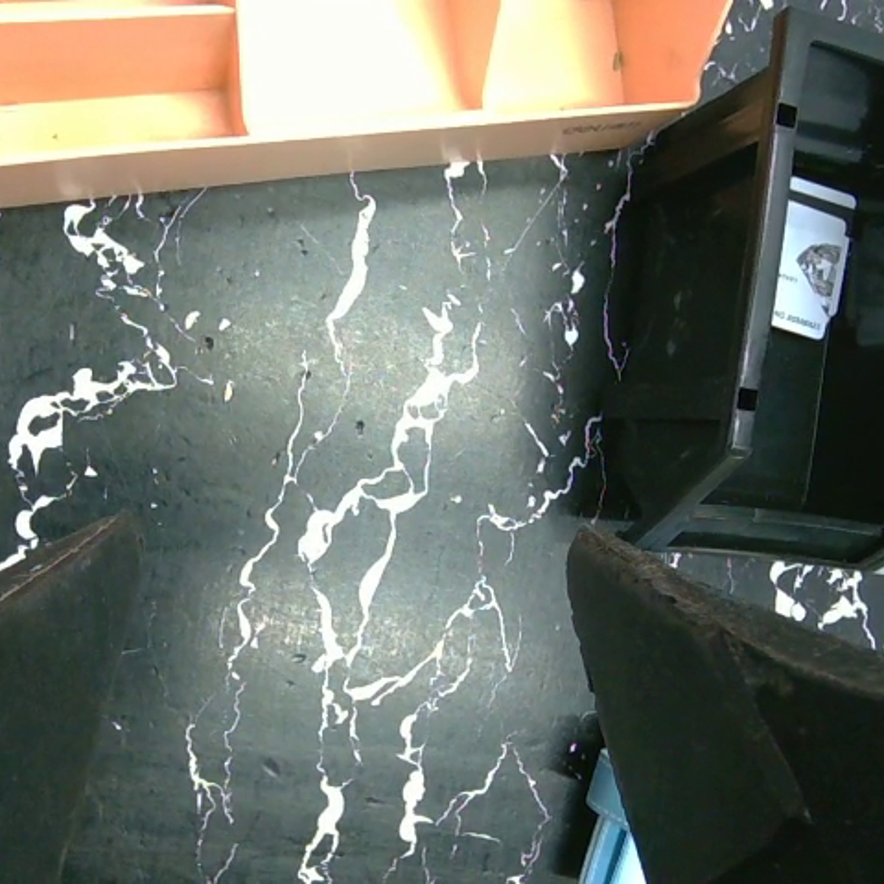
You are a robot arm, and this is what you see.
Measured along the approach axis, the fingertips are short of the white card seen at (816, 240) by 18.7 centimeters.
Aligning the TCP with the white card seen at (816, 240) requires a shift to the right.
